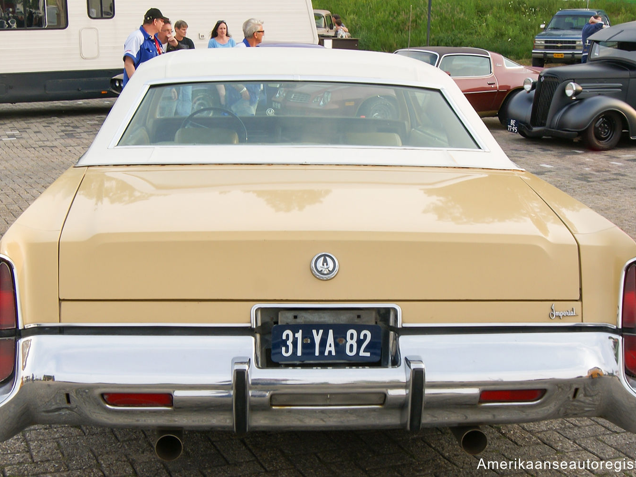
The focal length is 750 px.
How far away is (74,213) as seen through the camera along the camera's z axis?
8.42 feet

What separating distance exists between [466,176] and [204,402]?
1.48 m

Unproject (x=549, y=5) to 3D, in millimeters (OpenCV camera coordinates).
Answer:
(10546, -10578, 34267)

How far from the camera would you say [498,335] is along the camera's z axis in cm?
244

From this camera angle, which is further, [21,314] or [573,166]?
[573,166]

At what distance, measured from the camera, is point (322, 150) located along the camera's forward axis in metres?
3.30

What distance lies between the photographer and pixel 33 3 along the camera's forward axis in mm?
13851

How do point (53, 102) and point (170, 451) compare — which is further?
point (53, 102)

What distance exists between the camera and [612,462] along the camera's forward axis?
3.08m

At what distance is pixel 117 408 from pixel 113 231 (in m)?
0.56

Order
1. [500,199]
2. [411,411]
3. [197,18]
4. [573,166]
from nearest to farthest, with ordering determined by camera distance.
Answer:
[411,411]
[500,199]
[573,166]
[197,18]

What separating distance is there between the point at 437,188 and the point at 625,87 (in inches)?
415

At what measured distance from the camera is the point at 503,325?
2440 millimetres

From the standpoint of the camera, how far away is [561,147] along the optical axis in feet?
40.3

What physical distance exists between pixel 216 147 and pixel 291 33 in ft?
43.0

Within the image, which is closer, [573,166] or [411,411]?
[411,411]

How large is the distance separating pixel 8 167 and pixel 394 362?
8419 mm

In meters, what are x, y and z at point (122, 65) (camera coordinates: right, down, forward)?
(-3.76, -3.33, 14.49)

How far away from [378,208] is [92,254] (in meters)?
0.96

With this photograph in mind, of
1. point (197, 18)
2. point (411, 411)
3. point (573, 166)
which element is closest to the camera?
point (411, 411)

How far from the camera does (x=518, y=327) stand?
2458mm

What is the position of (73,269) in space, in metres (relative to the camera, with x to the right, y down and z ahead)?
(-0.76, 0.10, 2.35)

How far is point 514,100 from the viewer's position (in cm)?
1315
